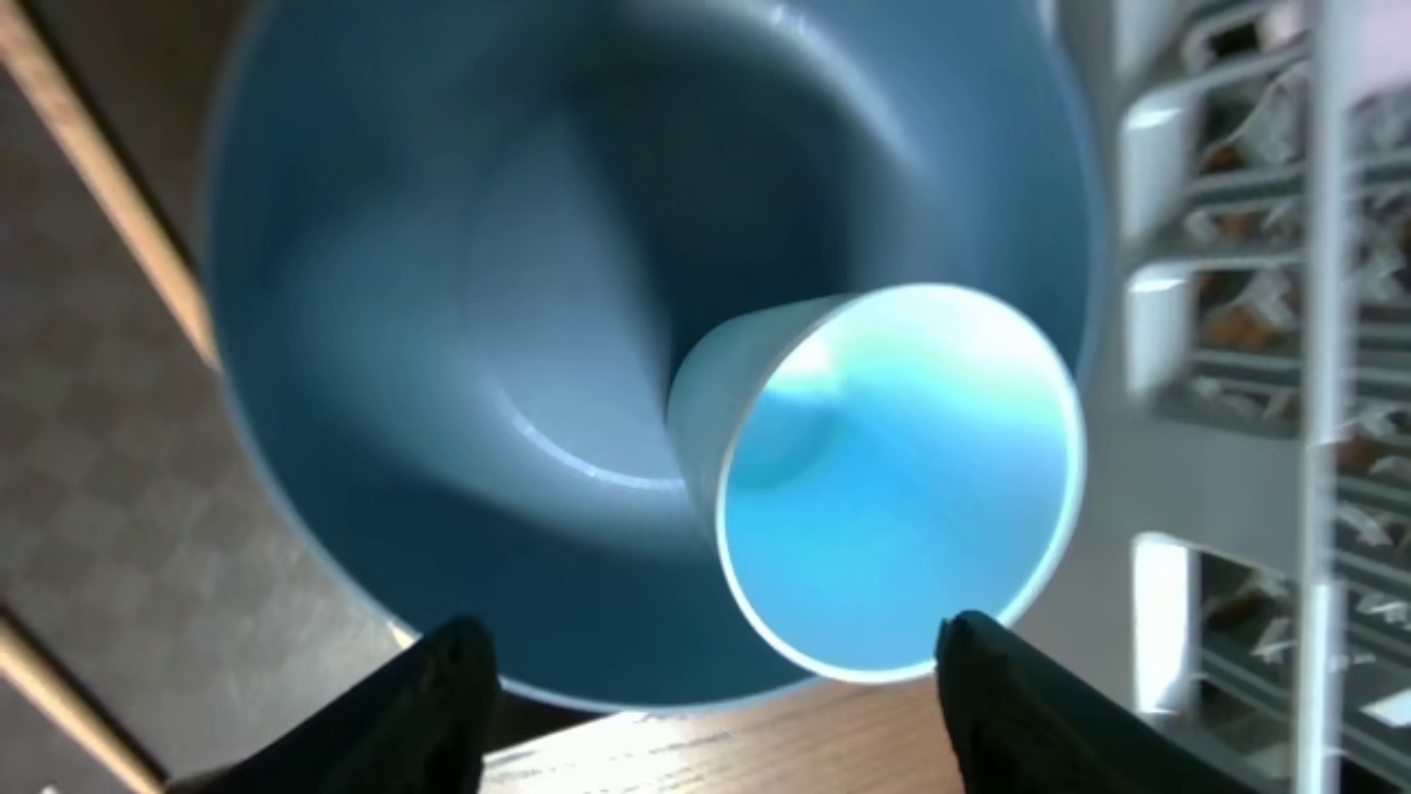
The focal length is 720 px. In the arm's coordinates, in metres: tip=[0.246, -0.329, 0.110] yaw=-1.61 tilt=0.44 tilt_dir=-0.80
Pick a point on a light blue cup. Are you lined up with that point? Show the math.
Light blue cup: pixel (874, 415)
Where the gripper would land: (586, 464)
Gap right in the image ~ 0.072 m
Gap up in the image ~ 0.015 m
Image right, in the arm's axes = (cos(yaw), sin(yaw)) = (cos(-1.61), sin(-1.61)) = (-0.039, -0.999)
Image up, in the arm's axes = (-sin(yaw), cos(yaw)) = (0.999, -0.039)
Move = gap right * image right + gap up * image up = 0.072 * (-0.039, -0.999) + 0.015 * (0.999, -0.039) = (0.012, -0.073) m
Target = tip + move = (0.246, -0.329) + (0.012, -0.073) = (0.258, -0.402) m
Length of the move = sqrt(0.012**2 + (-0.073)**2) = 0.074 m
Lined up (within 0.02 m)? 0.074 >= 0.02, so no
